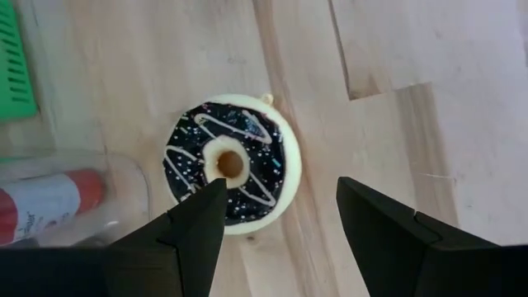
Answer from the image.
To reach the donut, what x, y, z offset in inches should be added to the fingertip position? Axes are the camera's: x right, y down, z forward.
-1.1, -0.8, 1.5
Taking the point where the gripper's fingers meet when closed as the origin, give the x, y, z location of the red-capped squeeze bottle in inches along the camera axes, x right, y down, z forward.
-5.5, 0.6, 1.9
